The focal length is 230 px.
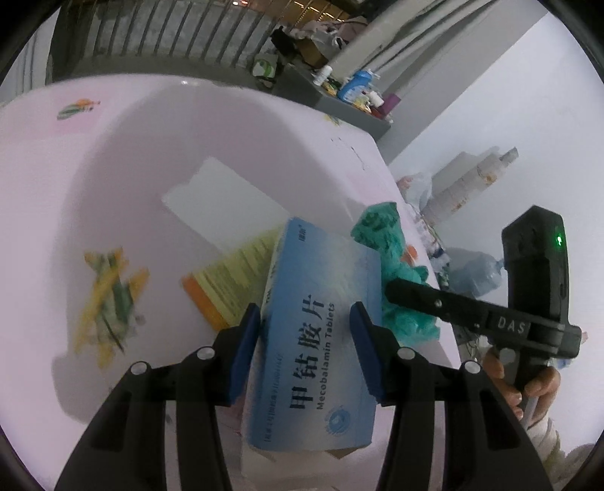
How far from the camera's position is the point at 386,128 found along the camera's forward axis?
3.554 ft

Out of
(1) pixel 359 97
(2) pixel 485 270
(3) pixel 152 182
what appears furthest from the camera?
(2) pixel 485 270

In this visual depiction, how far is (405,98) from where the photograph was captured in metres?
1.048

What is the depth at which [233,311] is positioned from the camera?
14.0 cm

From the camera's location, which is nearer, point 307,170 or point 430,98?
point 307,170

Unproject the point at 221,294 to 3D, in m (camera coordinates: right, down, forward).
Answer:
(-0.051, 0.025, 0.141)

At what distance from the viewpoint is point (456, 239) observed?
1.407m

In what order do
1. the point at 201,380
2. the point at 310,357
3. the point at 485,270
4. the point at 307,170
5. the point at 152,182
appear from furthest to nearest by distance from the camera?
the point at 485,270
the point at 307,170
the point at 152,182
the point at 310,357
the point at 201,380

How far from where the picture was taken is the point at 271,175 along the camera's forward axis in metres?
0.216

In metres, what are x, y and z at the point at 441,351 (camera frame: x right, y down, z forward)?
(0.173, 0.120, 0.230)

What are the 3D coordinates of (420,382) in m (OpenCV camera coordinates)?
(0.038, 0.041, 0.059)

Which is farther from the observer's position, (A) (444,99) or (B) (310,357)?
(A) (444,99)

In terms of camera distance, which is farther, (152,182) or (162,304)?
(152,182)

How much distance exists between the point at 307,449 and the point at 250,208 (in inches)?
6.73

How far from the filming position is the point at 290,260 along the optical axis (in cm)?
12.8

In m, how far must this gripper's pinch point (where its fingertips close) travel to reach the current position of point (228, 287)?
0.052

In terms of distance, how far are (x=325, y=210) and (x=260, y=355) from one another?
0.169 meters

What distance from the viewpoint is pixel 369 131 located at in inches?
41.57

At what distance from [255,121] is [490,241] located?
1643 mm

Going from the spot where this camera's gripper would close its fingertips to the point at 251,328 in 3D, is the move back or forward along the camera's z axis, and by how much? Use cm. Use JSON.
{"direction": "back", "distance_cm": 3.5}

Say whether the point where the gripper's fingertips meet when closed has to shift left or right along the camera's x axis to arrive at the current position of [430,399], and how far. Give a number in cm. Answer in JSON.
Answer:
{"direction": "right", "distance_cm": 3.9}

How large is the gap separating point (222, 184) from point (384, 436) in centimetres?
25.5

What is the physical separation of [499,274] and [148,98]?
5.605 feet

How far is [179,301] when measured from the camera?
0.408 feet

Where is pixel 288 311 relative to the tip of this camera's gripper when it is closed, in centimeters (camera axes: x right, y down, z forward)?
(-0.6, -0.7, -1.9)

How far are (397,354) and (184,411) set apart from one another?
73 mm

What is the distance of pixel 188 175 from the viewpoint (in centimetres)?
16.8
